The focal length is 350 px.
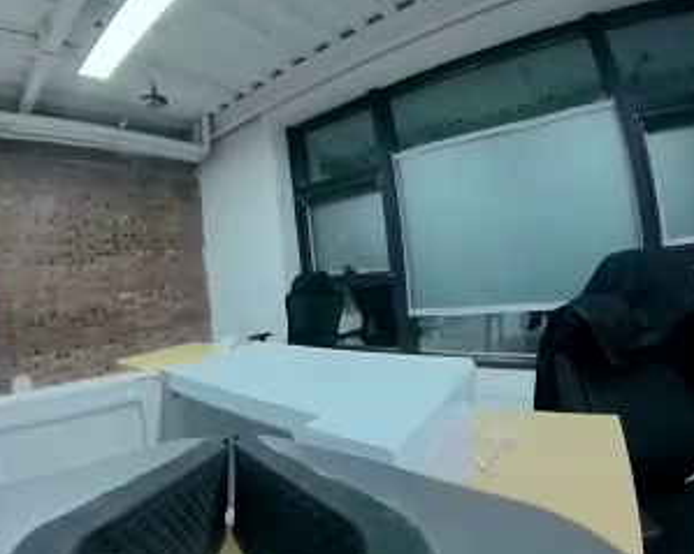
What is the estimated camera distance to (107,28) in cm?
127.5

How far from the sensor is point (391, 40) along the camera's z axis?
231.0 cm

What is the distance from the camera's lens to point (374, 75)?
8.553 feet

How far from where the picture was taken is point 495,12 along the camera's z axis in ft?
6.57

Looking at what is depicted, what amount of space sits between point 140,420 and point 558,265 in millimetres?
2586

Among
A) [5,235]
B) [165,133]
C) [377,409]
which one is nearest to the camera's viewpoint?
[377,409]

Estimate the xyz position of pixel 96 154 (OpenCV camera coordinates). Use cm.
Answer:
(-230.3, -119.7, 262.1)

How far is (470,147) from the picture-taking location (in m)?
2.59

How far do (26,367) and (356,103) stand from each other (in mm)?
3665

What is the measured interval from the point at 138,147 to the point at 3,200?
1330 mm

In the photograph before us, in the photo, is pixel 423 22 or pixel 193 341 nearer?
pixel 423 22

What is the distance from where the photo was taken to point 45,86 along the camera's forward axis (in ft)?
6.18

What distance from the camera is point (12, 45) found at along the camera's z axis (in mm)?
1353

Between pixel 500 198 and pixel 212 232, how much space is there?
9.064ft

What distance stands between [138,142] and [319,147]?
1.74 meters

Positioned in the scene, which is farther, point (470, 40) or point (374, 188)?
point (374, 188)

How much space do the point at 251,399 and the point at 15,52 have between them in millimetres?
2896

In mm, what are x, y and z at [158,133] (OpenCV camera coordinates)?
(-1976, -1608, 3261)

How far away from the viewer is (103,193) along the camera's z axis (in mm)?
2683

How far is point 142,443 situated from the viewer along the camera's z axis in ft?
1.67

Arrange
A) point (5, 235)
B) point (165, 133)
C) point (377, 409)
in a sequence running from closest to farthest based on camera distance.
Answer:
point (377, 409), point (5, 235), point (165, 133)

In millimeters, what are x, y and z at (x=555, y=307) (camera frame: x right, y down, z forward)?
(1430, 205, 2384)

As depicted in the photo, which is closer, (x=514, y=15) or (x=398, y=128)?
(x=514, y=15)
